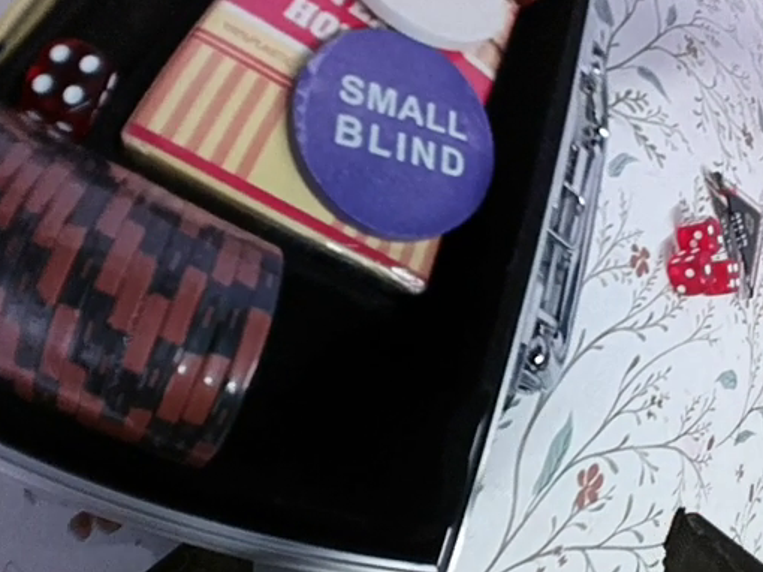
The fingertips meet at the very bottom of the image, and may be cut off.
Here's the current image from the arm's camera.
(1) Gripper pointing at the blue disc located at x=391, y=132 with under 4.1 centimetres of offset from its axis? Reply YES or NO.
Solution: NO
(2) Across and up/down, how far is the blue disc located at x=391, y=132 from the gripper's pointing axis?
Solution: left 1.3 centimetres and up 7.4 centimetres
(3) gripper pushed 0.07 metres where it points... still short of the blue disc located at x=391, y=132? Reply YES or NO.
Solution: NO
